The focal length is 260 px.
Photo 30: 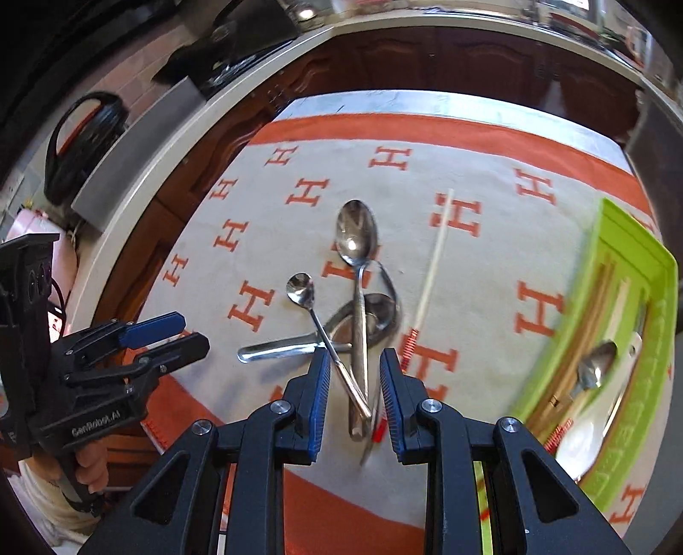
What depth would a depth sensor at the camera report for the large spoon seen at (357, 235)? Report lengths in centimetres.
Approx. 25 cm
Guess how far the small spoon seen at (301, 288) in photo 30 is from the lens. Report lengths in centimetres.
Approx. 24 cm
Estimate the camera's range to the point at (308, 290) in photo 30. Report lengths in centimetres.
Approx. 24 cm
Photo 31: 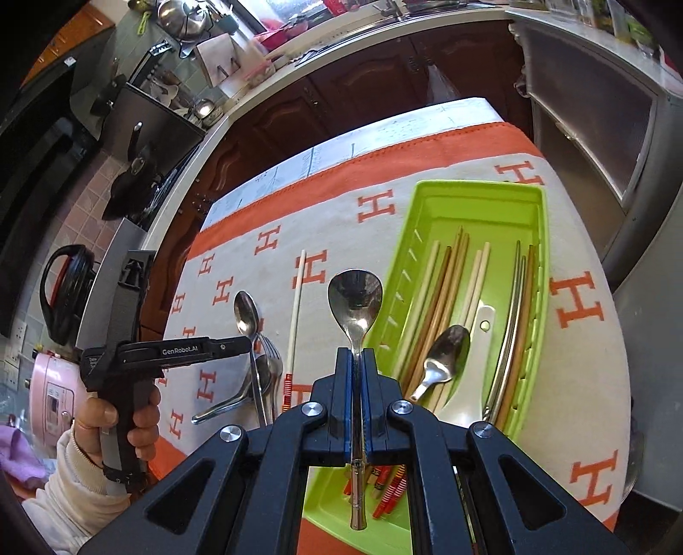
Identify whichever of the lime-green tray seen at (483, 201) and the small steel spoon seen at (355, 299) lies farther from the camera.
The lime-green tray
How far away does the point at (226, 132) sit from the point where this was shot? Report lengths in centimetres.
Approx. 77 cm
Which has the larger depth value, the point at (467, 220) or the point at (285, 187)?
The point at (285, 187)
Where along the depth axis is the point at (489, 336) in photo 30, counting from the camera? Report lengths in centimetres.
Approx. 19 cm
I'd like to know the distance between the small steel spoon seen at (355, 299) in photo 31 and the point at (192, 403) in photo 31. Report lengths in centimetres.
Approx. 36 cm
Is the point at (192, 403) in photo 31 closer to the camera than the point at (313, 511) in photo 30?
No
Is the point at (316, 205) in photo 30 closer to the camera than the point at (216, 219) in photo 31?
Yes
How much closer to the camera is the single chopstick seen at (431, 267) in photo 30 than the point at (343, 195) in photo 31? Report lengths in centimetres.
12 cm
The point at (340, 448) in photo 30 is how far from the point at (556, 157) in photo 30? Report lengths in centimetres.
Approx. 42 cm
